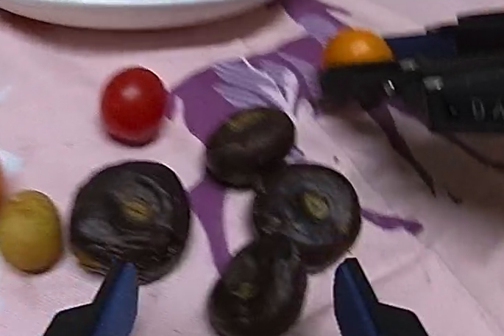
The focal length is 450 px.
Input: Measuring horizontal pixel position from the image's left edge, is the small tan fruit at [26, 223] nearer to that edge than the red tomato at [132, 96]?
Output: yes
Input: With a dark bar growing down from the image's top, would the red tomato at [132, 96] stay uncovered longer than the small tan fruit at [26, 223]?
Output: no
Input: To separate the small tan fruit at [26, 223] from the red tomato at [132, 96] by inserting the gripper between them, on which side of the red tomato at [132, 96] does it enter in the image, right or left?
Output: left
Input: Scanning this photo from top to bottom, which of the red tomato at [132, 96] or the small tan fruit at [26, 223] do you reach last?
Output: the small tan fruit
